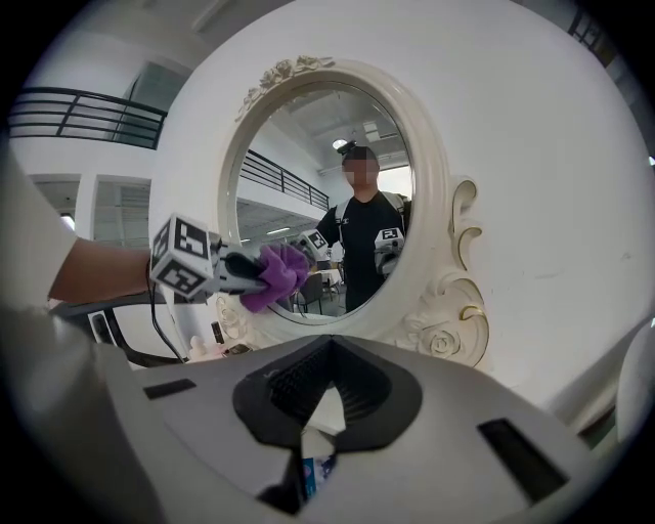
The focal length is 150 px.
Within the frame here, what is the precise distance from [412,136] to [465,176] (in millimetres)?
90

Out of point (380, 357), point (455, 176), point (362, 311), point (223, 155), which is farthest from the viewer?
point (223, 155)

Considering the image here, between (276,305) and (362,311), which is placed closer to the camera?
(362,311)

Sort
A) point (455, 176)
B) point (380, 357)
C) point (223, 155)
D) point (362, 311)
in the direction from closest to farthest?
point (380, 357) → point (455, 176) → point (362, 311) → point (223, 155)

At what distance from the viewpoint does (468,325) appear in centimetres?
17.2

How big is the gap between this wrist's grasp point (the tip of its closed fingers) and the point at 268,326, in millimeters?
279

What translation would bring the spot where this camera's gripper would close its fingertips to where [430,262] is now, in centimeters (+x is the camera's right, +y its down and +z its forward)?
(13.7, -5.1, 7.7)

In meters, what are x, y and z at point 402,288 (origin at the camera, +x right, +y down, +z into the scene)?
(0.099, 0.038, 0.202)

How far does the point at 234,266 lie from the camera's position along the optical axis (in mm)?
262

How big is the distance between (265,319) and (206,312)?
0.39 metres

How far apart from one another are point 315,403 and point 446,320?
0.21m

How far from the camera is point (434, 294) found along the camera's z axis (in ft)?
0.62

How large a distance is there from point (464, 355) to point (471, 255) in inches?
5.95

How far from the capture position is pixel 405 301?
20.1 centimetres

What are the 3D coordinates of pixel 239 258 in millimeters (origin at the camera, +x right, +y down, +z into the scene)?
(-173, -5, 268)

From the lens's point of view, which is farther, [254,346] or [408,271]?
[254,346]

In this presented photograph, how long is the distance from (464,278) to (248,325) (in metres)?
0.47

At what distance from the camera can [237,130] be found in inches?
12.09

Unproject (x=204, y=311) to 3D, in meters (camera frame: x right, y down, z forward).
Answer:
(-0.521, 0.208, 0.513)

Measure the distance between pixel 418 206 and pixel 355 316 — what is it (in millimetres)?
199

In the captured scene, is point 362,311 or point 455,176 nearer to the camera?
point 455,176

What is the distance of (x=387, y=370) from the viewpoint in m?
0.06

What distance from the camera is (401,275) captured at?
201 millimetres

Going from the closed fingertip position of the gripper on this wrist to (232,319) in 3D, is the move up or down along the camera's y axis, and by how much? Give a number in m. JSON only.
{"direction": "down", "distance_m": 0.112}

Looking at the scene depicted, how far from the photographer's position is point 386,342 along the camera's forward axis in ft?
0.73

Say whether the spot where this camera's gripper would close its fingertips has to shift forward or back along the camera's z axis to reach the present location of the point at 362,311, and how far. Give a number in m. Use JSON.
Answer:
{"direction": "forward", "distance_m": 0.146}

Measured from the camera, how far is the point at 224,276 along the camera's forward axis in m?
0.22
